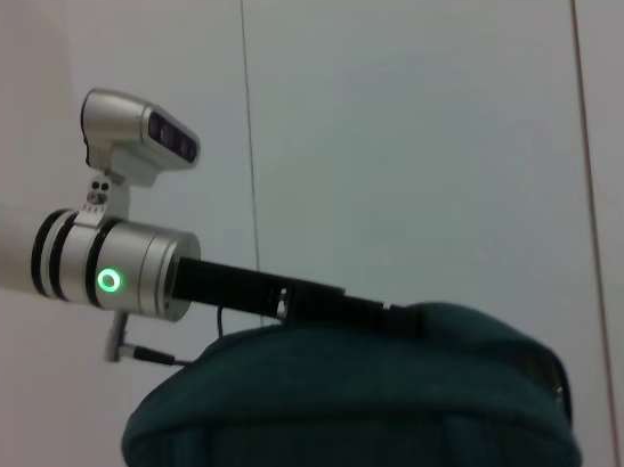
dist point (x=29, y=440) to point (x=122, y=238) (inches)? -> Around 33.6 inches, point to point.
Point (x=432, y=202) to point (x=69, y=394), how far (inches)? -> Approximately 27.1 inches.
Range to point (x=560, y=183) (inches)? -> 20.6 inches.
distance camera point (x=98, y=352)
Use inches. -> Looks like 38.7 inches.
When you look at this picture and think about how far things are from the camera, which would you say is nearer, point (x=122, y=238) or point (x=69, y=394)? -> Closer: point (x=122, y=238)
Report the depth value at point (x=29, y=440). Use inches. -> I'd say 43.9 inches.
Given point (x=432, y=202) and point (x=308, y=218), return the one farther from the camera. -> Looks like point (x=308, y=218).
